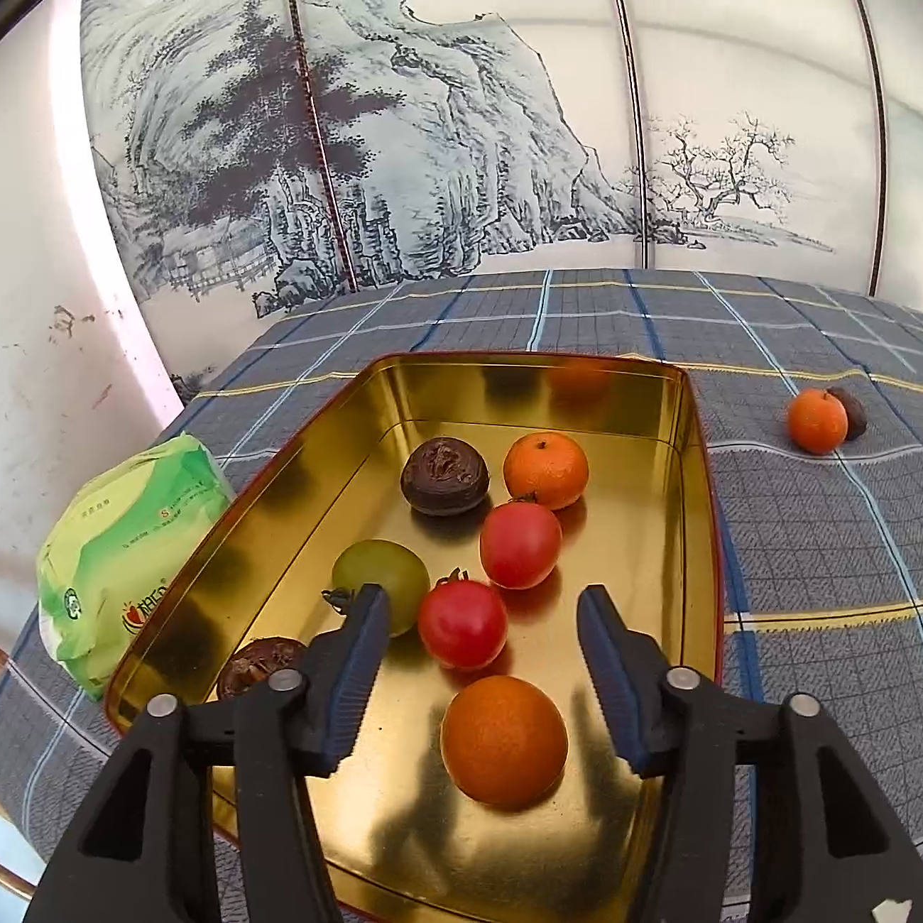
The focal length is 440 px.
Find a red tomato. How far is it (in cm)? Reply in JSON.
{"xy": [519, 546], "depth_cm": 15.8}
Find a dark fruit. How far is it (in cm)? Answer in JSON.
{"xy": [444, 478], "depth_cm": 19.8}
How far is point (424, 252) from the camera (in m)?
0.634
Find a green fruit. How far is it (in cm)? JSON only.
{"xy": [380, 562], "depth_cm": 14.9}
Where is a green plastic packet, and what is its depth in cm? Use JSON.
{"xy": [136, 520], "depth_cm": 15.2}
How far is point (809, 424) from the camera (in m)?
0.196
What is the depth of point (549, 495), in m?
0.186
